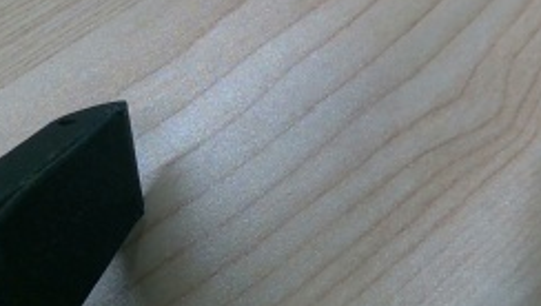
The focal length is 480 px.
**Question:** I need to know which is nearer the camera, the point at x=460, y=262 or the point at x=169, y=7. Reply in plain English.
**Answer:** Depth-wise, of the point at x=460, y=262 and the point at x=169, y=7, the nearer is the point at x=460, y=262.

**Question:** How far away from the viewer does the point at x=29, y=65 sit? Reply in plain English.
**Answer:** The point at x=29, y=65 appears at a camera distance of 11.8 cm.

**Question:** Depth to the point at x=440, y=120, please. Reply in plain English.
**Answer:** By my estimate, the point at x=440, y=120 is 10.2 cm from the camera.

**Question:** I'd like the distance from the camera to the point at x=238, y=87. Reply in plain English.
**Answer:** The point at x=238, y=87 lies at roughly 11.0 cm from the camera.

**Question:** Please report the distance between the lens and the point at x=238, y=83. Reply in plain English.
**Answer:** The point at x=238, y=83 has a depth from the camera of 11.1 cm.

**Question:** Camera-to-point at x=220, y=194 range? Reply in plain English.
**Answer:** Seen from the camera, the point at x=220, y=194 lies at a depth of 10.3 cm.

